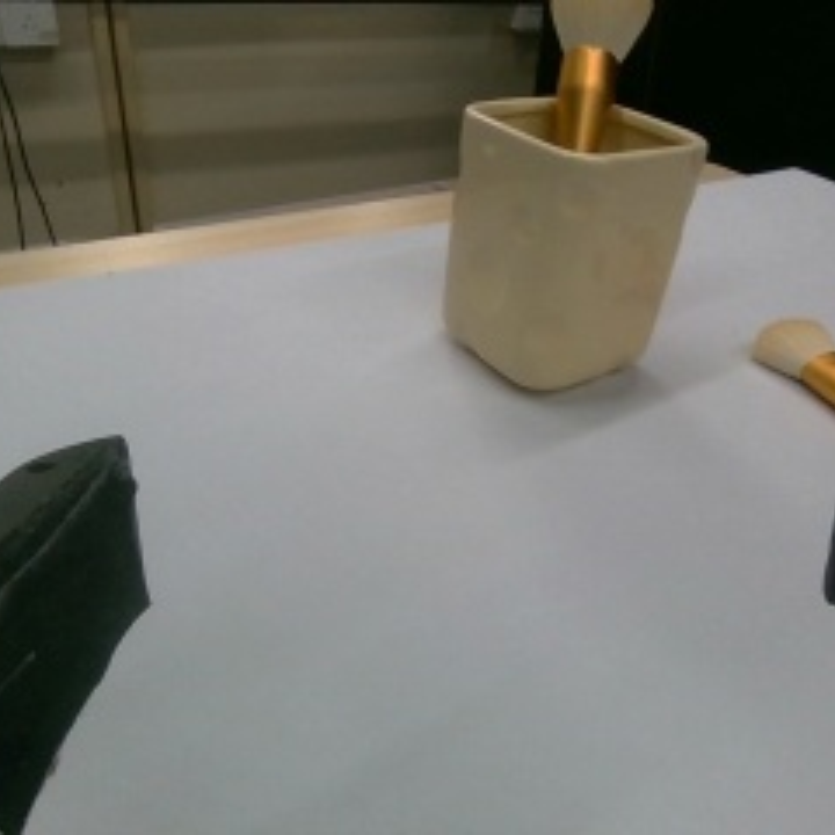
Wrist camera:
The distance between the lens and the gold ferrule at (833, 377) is 14 inches.
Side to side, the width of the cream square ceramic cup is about 4 inches.
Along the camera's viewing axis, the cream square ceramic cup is 11 inches out.
